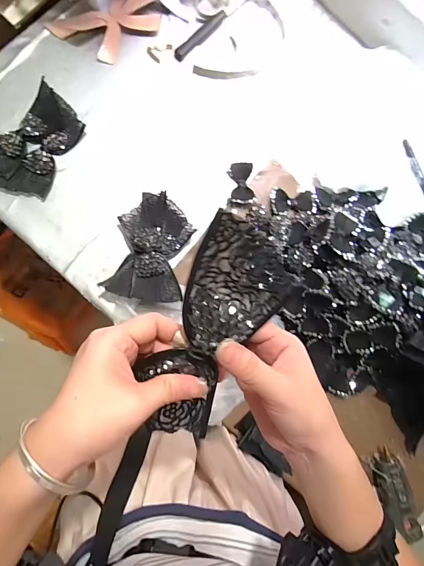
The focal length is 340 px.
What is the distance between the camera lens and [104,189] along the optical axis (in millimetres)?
668

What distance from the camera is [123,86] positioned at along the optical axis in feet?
2.242

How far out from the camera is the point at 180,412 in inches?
11.39

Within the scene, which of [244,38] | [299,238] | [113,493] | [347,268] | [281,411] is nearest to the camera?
[281,411]

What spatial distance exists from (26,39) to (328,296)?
754 millimetres

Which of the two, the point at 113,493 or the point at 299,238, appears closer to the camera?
the point at 113,493

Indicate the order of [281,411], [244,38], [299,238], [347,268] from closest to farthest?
[281,411] → [347,268] → [299,238] → [244,38]

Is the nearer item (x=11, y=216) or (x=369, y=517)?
(x=369, y=517)

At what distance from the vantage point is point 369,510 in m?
0.271

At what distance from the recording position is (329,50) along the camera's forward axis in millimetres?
735

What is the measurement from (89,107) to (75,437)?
25.93 inches

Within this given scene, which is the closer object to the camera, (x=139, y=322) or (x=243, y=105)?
(x=139, y=322)

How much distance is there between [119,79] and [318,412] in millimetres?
715

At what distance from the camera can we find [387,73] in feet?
2.329

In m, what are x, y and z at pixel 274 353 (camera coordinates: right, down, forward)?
(0.051, 0.057, 0.271)

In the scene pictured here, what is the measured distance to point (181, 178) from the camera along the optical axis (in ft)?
2.238

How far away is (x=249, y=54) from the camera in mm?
707

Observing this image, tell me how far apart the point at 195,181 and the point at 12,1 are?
1.648 feet

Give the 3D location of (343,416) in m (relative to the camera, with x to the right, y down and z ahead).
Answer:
(0.258, 0.263, 0.662)

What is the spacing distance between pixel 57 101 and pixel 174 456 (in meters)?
0.655

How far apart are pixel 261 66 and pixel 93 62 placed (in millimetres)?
344

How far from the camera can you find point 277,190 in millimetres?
668

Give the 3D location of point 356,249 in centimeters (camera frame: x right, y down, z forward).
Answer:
(25.7, -5.9, 59.6)
